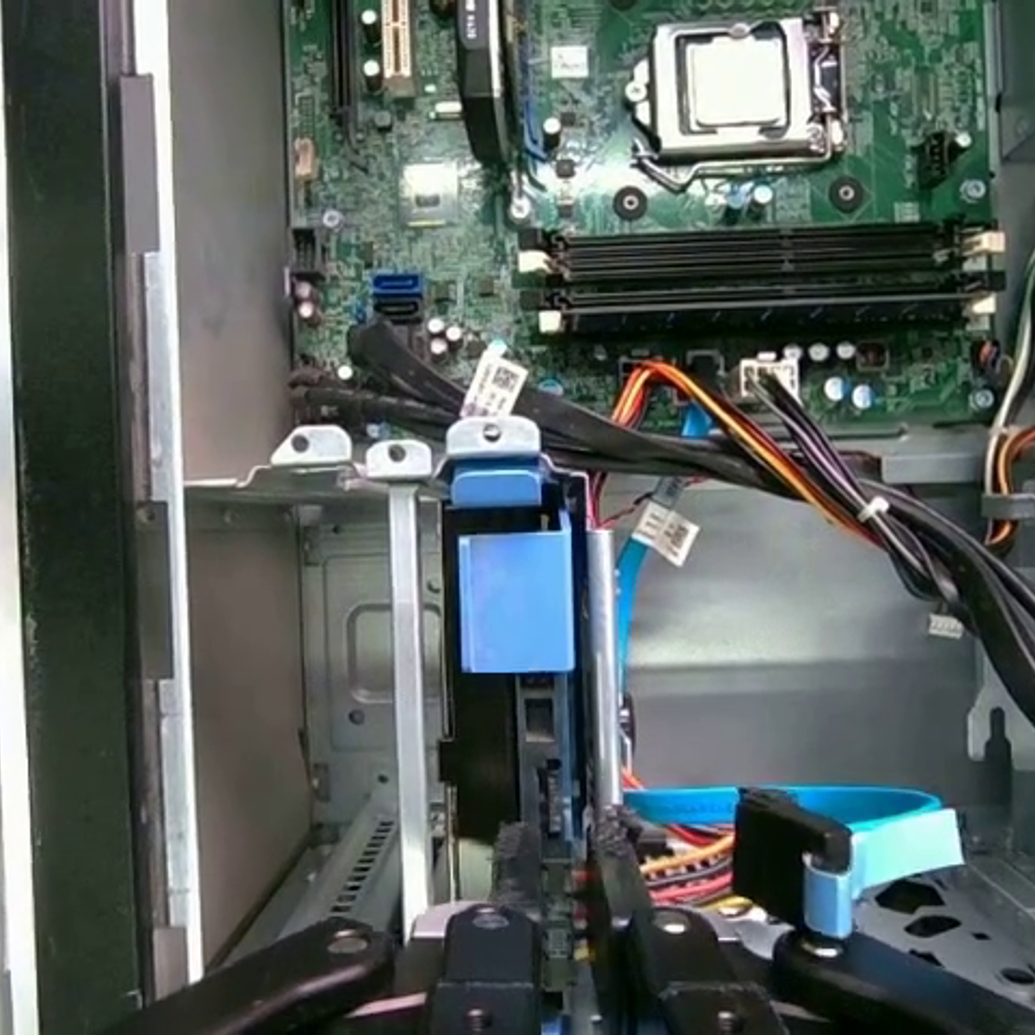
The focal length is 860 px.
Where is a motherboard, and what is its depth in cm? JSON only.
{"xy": [729, 188], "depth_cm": 29.4}
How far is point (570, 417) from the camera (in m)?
0.230
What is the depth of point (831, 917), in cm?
10.8
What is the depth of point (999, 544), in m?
0.270
